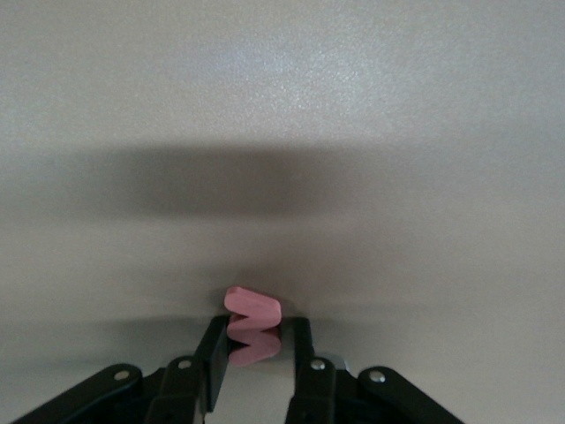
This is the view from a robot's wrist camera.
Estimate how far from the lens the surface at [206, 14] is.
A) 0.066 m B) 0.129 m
B
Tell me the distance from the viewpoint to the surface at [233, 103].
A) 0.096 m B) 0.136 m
B
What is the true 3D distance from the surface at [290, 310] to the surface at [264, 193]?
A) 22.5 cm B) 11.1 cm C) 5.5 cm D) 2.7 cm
C
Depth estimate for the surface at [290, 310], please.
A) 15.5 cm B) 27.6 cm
A
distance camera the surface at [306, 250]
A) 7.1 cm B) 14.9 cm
B
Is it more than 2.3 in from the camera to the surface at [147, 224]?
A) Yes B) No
A
